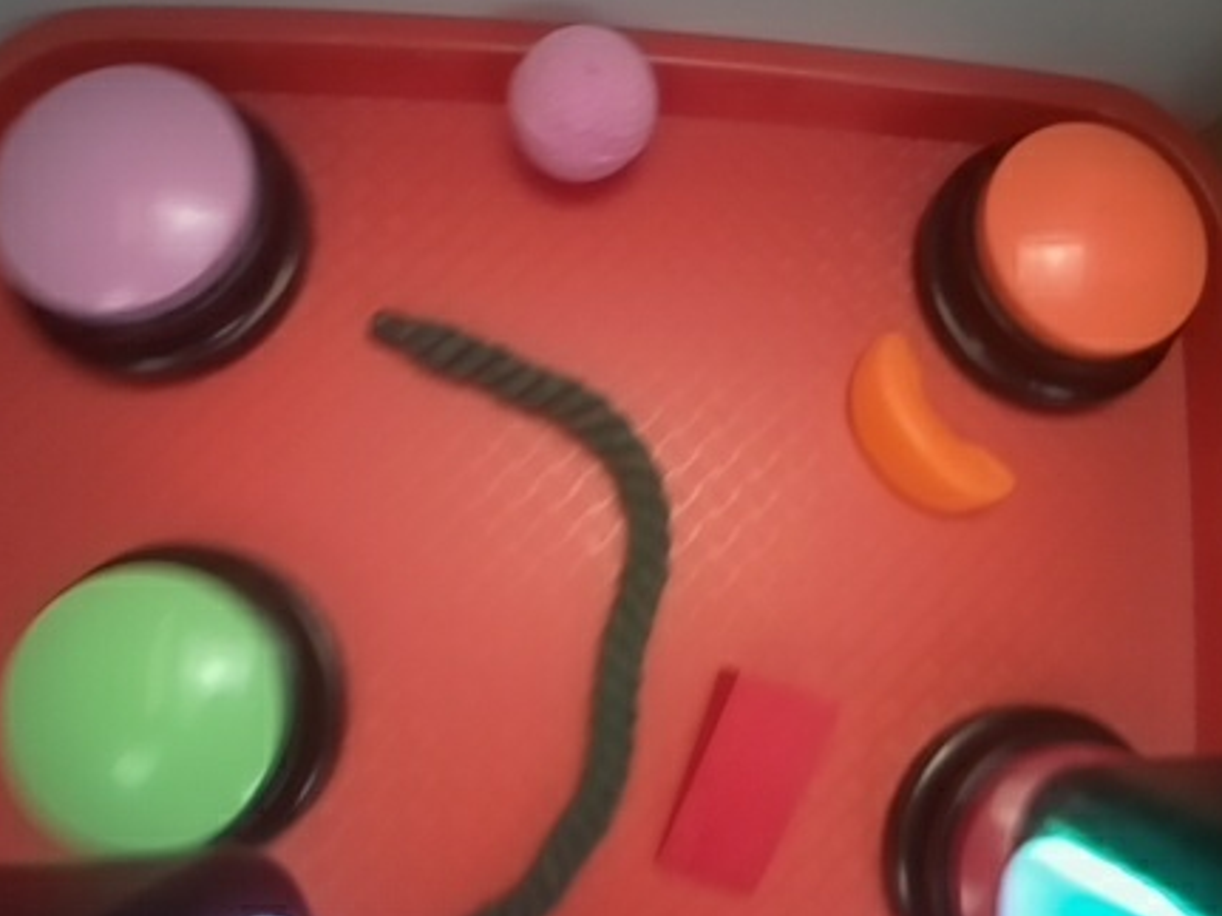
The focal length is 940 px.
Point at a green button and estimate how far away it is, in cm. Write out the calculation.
Pixel: (146, 693)
Opposite edges: (1, 707), (290, 707)
Apparent size = 290 - 1 = 289 px
True size: about 6.9 cm
Depth = focal length * true size / apparent size = 940 * 6.9 / 289 = 22.4 cm
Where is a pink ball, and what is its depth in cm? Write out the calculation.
Pixel: (582, 89)
Opposite edges: (582, 26), (582, 180)
Apparent size = 180 - 26 = 154 px
True size: about 4.0 cm
Depth = focal length * true size / apparent size = 940 * 4.0 / 154 = 24.4 cm
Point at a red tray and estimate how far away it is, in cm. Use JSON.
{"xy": [713, 287], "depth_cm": 27.9}
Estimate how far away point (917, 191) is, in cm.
29.2
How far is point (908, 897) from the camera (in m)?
0.260
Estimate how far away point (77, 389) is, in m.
0.252
